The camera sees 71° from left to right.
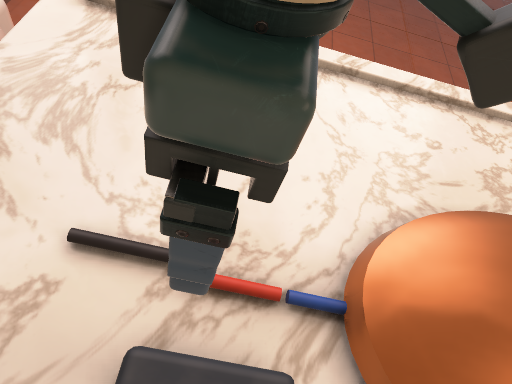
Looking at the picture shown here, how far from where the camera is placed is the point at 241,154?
0.109 metres

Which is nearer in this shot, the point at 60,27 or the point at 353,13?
the point at 60,27

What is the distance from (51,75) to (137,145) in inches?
7.78

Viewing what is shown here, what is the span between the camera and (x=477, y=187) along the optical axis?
26.24 inches

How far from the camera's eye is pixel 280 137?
0.101 meters

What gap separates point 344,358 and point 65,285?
344 millimetres

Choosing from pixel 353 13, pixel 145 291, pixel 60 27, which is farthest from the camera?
pixel 353 13

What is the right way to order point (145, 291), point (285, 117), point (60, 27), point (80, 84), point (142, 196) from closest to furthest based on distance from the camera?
point (285, 117) → point (145, 291) → point (142, 196) → point (80, 84) → point (60, 27)

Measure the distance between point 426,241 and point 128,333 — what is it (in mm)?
400

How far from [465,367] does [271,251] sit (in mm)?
261

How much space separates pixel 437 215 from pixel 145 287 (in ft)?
1.410

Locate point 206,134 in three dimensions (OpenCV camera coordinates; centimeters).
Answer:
(-1.4, -1.7, 10.4)

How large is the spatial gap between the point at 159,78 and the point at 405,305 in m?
0.430

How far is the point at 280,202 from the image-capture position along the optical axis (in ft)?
1.793

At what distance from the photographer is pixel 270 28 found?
101mm

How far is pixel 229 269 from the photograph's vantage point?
1.538 feet

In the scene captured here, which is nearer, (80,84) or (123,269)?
(123,269)

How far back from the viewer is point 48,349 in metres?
0.375

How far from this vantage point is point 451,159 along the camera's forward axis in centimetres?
69.4

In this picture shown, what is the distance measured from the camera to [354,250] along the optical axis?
0.529 metres

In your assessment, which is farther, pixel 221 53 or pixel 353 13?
pixel 353 13

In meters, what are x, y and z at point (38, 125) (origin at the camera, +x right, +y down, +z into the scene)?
(-0.319, -0.098, 0.525)

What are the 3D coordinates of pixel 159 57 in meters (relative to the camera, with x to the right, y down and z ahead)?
(-0.024, -0.034, 0.090)
